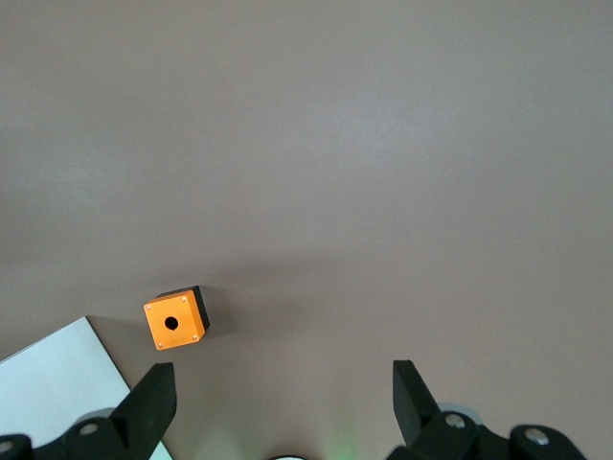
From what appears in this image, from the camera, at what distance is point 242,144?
605mm

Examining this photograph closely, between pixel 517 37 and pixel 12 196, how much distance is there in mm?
866

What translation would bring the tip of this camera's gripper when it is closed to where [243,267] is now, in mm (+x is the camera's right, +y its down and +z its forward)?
(-100, 2, 467)

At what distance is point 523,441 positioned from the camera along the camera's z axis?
93 millimetres

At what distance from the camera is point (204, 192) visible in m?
0.616

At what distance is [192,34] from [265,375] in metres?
0.583

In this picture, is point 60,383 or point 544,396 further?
point 544,396

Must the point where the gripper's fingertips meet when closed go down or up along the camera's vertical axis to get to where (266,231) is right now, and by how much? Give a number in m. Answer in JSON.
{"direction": "up", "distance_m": 0.060}

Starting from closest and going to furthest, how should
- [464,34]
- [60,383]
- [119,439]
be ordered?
[119,439] < [60,383] < [464,34]

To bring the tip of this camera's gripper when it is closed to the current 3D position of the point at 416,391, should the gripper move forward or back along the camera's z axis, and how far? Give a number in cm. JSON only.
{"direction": "back", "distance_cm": 4.2}

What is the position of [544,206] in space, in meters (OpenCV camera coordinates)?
(0.387, -0.041, 0.603)

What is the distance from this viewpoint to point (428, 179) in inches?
23.76

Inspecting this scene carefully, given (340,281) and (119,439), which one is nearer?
(119,439)

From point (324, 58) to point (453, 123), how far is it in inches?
9.06

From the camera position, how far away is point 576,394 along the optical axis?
0.643 meters

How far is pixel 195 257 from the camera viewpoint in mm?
631

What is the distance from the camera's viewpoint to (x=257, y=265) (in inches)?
24.80

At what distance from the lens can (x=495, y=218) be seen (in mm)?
608

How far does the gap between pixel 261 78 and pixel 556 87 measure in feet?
1.532

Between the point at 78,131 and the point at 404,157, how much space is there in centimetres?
54.0

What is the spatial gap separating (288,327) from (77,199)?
1.381 ft

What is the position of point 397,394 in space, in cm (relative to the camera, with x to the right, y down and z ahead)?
(3.3, 6.2, 14.0)

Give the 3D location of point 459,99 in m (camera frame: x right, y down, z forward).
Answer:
(0.239, -0.210, 0.586)

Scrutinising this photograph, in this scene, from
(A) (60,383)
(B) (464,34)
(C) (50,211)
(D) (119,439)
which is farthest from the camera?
(C) (50,211)

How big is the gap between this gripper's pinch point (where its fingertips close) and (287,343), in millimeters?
502

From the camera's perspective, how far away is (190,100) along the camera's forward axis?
598mm

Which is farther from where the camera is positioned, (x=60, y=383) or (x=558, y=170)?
(x=558, y=170)
